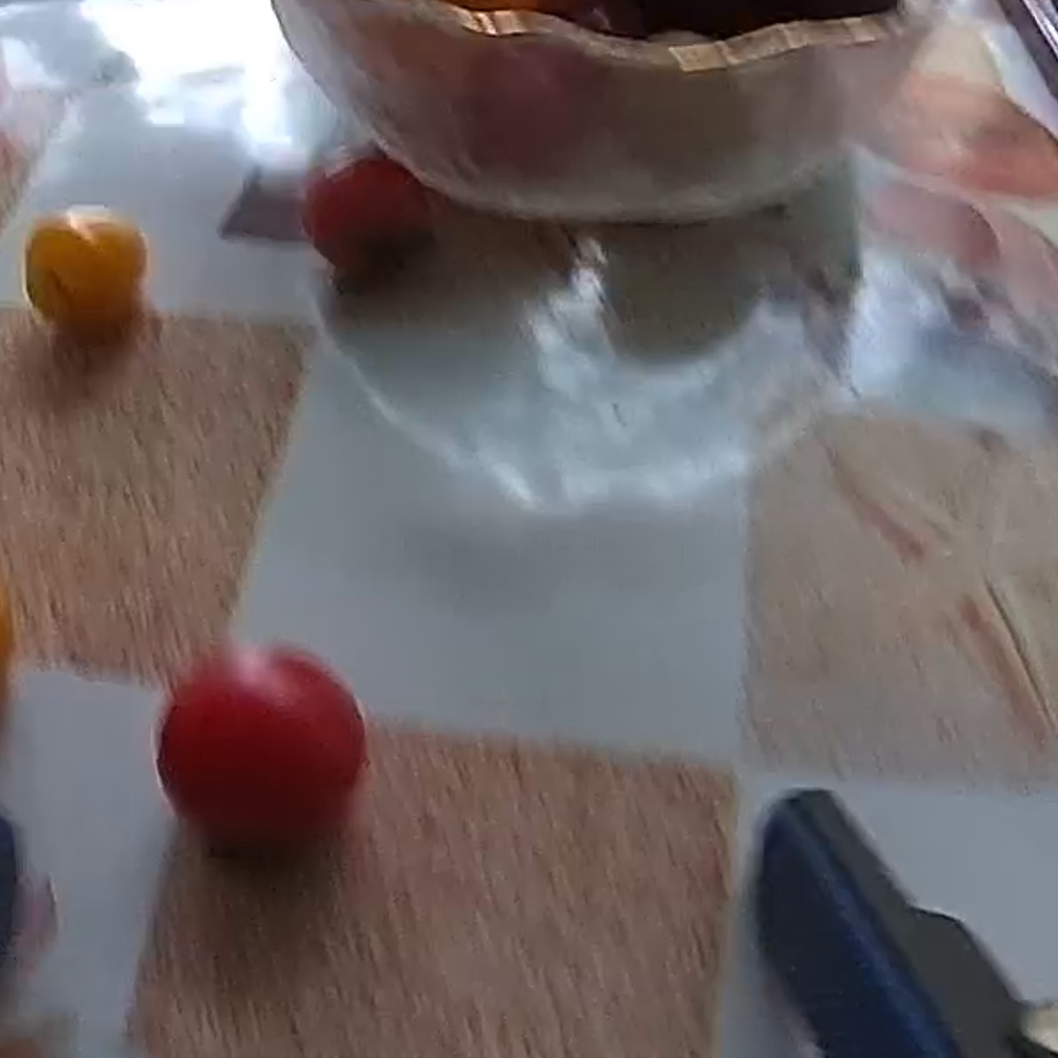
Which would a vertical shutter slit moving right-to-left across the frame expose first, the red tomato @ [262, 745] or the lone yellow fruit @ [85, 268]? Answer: the red tomato
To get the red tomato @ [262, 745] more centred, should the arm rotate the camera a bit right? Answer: no
